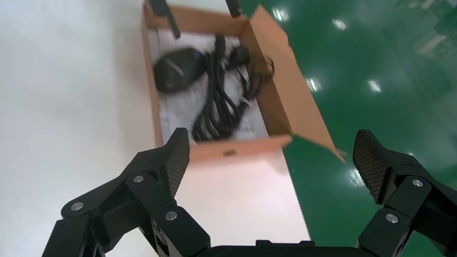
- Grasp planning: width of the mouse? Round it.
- Around 2 inches.
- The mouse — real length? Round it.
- Around 3 inches.
